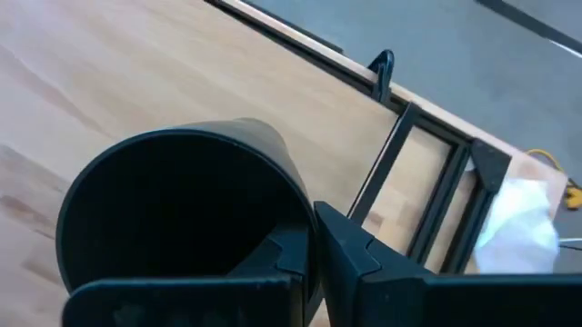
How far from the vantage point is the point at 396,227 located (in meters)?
0.405

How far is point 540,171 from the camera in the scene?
17.25 inches

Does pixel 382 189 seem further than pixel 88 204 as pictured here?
Yes

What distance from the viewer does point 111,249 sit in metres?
0.106

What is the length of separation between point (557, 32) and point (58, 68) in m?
1.945

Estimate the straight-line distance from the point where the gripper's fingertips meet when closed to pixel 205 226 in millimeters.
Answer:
66

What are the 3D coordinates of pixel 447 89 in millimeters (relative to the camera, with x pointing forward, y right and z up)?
(1314, 707, 326)

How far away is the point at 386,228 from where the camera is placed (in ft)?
1.323

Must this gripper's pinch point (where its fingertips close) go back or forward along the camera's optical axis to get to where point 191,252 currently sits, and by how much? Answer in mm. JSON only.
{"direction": "forward", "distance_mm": 28}

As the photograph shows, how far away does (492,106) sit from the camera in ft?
4.349

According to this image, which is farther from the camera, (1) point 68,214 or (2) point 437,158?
(2) point 437,158

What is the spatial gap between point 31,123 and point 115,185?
8.17 inches

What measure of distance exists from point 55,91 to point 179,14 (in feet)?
0.408

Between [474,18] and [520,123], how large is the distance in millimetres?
536

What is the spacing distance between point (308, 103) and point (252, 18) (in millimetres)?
188

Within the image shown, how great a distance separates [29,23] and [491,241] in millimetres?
577

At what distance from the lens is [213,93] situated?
10.28 inches

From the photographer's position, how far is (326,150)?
0.266m

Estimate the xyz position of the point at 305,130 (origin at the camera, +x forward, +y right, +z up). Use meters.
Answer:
(0.266, 0.014, 0.029)

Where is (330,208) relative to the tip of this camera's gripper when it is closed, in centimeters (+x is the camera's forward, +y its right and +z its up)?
(-1.1, 0.3, 0.3)

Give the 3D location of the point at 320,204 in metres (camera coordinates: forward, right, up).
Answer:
(0.101, 0.011, -0.015)

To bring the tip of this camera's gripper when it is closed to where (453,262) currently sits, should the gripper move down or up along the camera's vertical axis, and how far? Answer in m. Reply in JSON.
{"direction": "down", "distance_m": 0.118}

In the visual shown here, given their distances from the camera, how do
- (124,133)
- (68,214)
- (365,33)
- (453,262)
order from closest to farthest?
(68,214), (124,133), (453,262), (365,33)

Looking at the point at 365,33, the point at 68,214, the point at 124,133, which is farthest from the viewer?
the point at 365,33

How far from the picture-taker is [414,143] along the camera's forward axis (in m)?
0.418

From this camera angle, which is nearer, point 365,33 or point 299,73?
point 299,73

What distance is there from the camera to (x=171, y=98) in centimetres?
25.7
